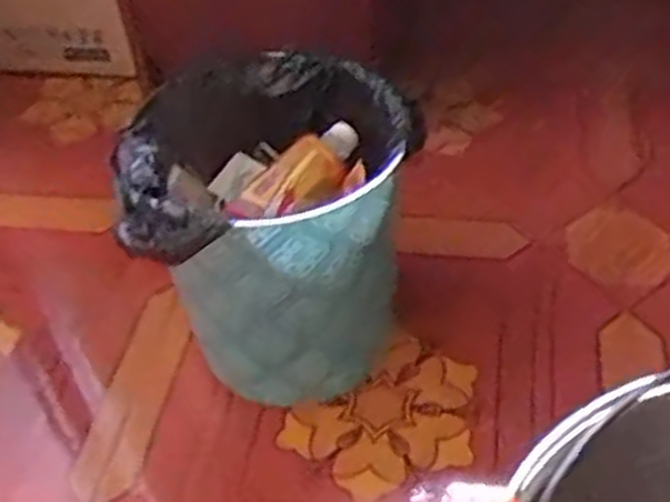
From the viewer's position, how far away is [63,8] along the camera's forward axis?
1230 millimetres

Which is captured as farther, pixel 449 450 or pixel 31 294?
pixel 31 294

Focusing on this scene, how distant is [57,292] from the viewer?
3.193ft

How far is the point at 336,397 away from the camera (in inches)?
32.74

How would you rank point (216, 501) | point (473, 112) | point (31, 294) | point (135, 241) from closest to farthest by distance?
1. point (135, 241)
2. point (216, 501)
3. point (31, 294)
4. point (473, 112)

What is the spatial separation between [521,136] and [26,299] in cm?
69.9

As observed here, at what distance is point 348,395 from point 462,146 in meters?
0.44

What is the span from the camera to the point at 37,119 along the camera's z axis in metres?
1.17

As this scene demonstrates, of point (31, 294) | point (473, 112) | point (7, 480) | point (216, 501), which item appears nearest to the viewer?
point (216, 501)

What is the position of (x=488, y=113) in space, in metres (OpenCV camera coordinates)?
(0.216, -0.194, 1.174)

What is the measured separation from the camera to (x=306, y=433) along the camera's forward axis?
0.80 meters

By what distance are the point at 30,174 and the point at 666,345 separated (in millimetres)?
793

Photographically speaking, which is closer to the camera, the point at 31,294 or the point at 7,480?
the point at 7,480

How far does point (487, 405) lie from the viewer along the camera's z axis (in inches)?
32.02

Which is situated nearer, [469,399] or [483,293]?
[469,399]

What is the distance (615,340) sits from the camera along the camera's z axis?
864 mm

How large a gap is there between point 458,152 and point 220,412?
0.51 m

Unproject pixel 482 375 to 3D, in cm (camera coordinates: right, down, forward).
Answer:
(15.0, 12.7, 84.6)

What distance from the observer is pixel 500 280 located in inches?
36.78

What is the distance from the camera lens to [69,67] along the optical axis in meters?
1.23

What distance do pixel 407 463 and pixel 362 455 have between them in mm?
42

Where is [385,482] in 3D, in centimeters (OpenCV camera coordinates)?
(4.6, 21.1, 76.1)

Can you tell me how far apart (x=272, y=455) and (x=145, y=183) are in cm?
29.5
